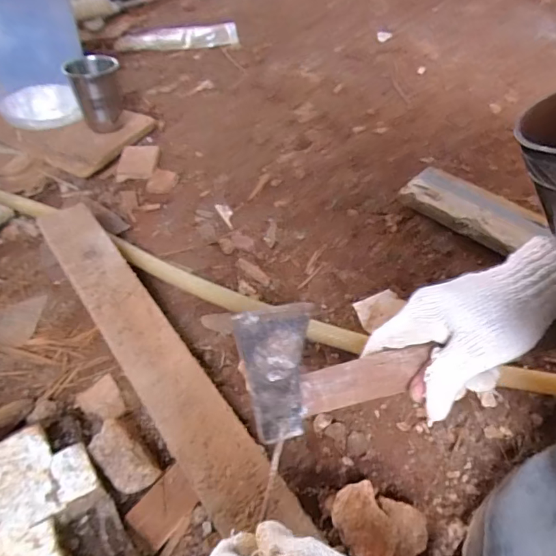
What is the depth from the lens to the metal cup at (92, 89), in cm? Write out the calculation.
Edges: (97, 54), (97, 133)
Physical span parallel to the image plane: about 11.8 cm
Span in pixels = 133 - 54 = 79 px
Focal length: about 460 px
Distance = focal length * physical span / span in pixels = 460 * 11.8 / 79 = 68.7 cm
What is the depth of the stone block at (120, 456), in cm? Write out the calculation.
Edges: (104, 421), (151, 485)
Physical span parallel to the image plane: about 6.5 cm
Span in pixels = sqrt((151 - 104)^2 + (485 - 421)^2) = 79 px
Distance = focal length * physical span / span in pixels = 460 * 6.5 / 79 = 37.8 cm
